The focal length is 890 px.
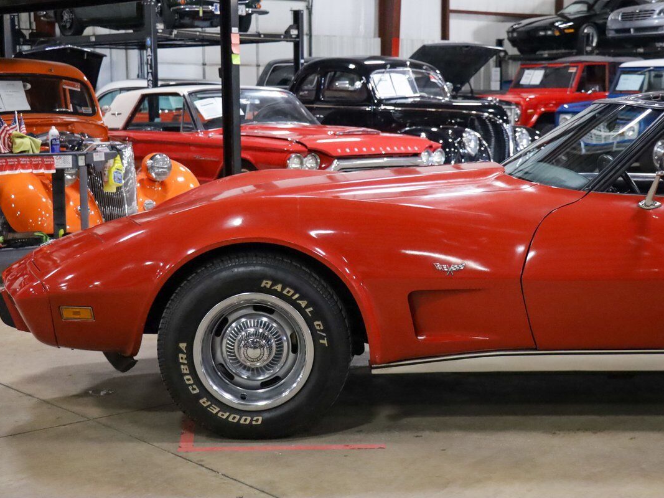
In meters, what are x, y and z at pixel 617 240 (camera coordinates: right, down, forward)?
(1.02, -0.03, 3.17)

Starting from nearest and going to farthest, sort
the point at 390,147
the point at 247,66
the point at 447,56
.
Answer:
the point at 390,147 < the point at 447,56 < the point at 247,66

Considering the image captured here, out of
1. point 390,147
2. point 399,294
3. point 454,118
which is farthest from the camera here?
point 454,118

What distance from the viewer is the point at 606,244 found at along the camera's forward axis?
3.17 metres

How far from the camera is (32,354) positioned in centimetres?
462

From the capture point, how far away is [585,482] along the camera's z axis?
2.91 m

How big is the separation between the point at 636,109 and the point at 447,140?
5976 millimetres

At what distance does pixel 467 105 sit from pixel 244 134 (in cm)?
310

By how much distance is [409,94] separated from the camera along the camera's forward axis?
1021cm

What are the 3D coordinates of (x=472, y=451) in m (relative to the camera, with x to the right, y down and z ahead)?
(0.51, 0.73, 3.21)

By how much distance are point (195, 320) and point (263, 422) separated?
0.46 metres

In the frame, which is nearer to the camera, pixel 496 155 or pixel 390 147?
pixel 390 147

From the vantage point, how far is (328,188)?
3412mm

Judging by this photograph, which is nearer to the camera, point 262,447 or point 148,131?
point 262,447

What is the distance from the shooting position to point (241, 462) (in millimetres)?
3114

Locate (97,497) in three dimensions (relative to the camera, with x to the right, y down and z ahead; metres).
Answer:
(-0.75, 0.79, 2.83)

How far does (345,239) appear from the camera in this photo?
319 cm

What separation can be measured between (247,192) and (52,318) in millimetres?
874

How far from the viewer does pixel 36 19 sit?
52.8ft

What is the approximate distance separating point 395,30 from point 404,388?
20243 mm

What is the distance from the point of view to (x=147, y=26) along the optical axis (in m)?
11.1

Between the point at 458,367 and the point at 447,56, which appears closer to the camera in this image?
the point at 458,367

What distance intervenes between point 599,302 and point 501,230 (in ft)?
1.43
